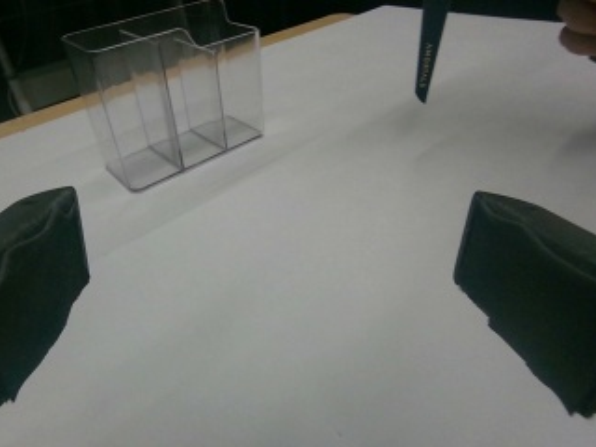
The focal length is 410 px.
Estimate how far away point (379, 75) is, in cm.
44.5
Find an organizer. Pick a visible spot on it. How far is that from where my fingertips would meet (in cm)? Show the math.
Where the fingertips would meet: at (278, 230), depth ≈ 11.2 cm
Organizer: at (166, 64), depth ≈ 26.3 cm
Ahead = object depth − fingertip depth = 26.3 − 11.2 = 15.1 cm
Right of the fingertips ≈ -5.9 cm
Down from the fingertips ≈ -10.6 cm
Distance = √(ahead² + right² + down²) = √(15.1² + (-5.9)² + (-10.6)²) = 19.4 cm
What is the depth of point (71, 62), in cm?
26.8
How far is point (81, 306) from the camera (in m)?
0.216
